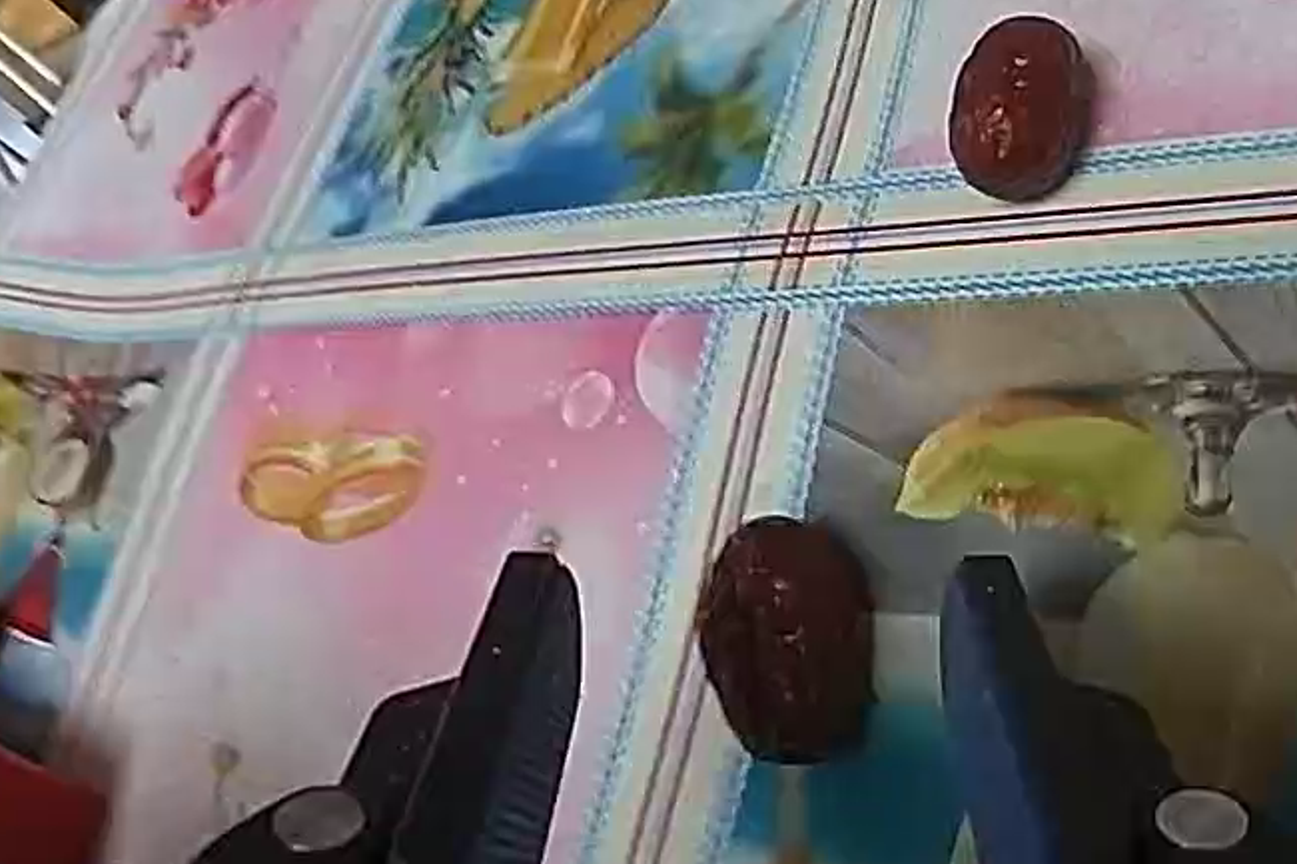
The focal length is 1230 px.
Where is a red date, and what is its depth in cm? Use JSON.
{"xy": [789, 667], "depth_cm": 13.7}
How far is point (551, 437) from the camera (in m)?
0.191
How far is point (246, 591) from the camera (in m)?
0.209
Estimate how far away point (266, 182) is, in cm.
28.8
